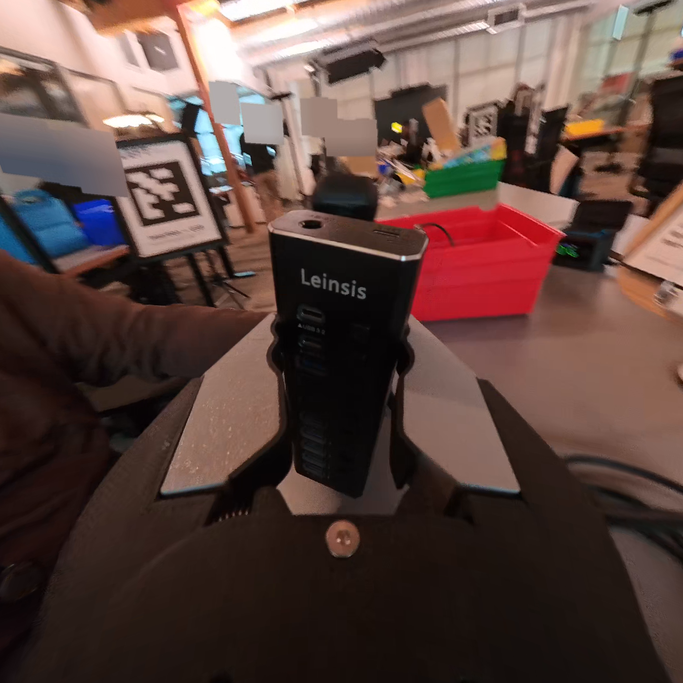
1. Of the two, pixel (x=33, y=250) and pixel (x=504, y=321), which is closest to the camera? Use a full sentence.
The nearer to the camera, of pixel (x=33, y=250) and pixel (x=504, y=321), is pixel (x=504, y=321).
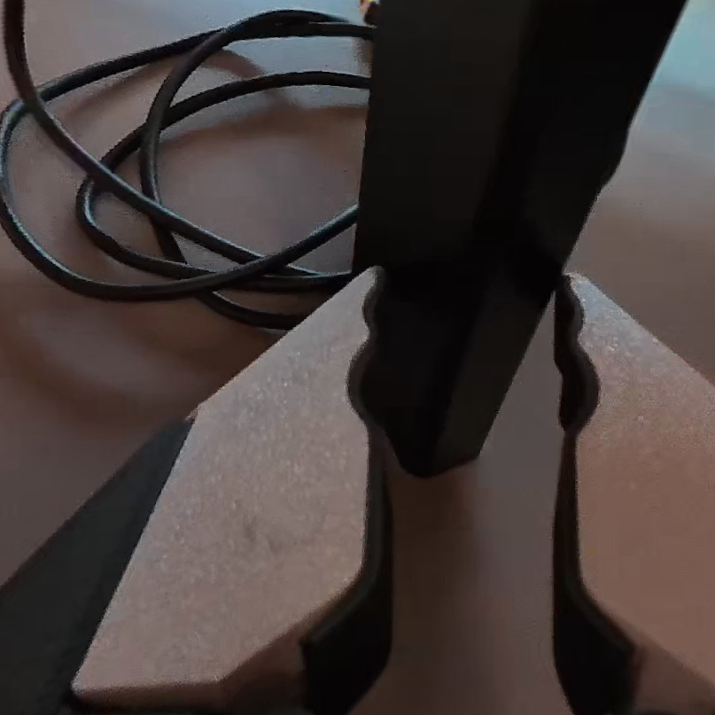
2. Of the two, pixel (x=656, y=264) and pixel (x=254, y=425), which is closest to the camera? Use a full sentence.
The nearer to the camera, of pixel (x=656, y=264) and pixel (x=254, y=425), is pixel (x=254, y=425).
